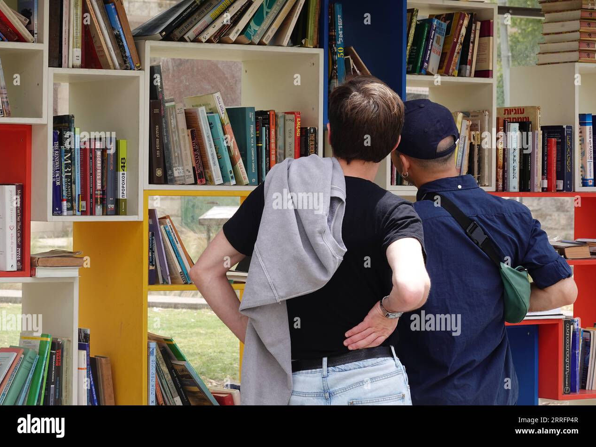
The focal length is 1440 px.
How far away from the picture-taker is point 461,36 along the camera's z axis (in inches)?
270

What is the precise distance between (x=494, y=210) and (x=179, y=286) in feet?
7.05

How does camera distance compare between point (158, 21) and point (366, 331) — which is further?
point (158, 21)

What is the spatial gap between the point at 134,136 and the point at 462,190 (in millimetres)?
2021

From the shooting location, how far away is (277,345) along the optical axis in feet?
11.2

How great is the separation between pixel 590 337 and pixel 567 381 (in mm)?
421

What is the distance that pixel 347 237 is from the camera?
11.1ft

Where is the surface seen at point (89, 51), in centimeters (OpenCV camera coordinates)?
(-85, -70, 584)

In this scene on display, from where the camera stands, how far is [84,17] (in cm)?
565

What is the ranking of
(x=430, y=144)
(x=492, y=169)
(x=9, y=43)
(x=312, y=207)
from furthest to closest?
(x=492, y=169)
(x=9, y=43)
(x=430, y=144)
(x=312, y=207)

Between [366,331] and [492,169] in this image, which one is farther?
[492,169]

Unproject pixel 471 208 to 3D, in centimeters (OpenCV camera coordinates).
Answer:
(49, -4, 409)

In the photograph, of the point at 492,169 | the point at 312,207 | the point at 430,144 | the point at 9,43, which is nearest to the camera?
the point at 312,207

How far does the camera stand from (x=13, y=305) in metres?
16.9

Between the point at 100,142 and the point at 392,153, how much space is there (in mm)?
1807

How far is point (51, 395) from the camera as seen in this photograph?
5582 millimetres

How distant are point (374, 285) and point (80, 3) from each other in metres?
2.59

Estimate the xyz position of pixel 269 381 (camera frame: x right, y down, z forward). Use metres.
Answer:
(-0.07, 0.38, 3.45)

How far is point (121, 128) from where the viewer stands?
6.01 meters

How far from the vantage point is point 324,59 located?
6168 mm

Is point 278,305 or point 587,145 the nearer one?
point 278,305

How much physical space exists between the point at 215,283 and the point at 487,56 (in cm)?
358

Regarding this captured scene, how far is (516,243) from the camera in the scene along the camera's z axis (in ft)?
13.5
